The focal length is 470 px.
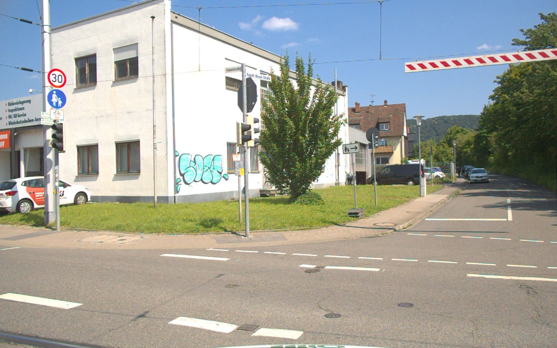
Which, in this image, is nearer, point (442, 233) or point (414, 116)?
point (442, 233)

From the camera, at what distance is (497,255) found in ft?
31.6

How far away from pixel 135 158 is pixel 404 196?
45.7 ft

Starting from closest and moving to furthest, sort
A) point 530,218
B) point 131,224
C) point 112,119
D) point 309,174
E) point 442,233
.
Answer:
point 442,233, point 131,224, point 530,218, point 309,174, point 112,119

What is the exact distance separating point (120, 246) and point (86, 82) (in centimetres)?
1725

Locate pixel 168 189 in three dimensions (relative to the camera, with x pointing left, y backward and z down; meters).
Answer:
(5.02, -20.56, 0.77)

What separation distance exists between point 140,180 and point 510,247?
628 inches

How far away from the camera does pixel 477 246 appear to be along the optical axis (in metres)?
10.9

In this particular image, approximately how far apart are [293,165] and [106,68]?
34.5 ft

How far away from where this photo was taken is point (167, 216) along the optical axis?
15.4 metres

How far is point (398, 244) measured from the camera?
1118cm

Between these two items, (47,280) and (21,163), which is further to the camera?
(21,163)

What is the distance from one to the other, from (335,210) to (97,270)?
10201 millimetres

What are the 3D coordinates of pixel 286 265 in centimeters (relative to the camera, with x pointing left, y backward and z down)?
(-6, -872, 167)

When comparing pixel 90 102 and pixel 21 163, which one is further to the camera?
pixel 21 163

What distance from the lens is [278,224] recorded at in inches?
542

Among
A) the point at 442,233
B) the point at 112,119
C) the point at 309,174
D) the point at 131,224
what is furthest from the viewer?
the point at 112,119

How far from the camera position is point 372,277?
7.67 meters

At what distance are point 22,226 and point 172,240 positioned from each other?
702 cm

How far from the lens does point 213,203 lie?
20.2 metres

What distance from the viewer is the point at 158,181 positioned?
68.3 feet

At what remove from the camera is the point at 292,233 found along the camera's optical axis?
12885 mm

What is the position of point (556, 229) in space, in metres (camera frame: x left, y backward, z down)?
(-7.64, -13.07, 1.55)
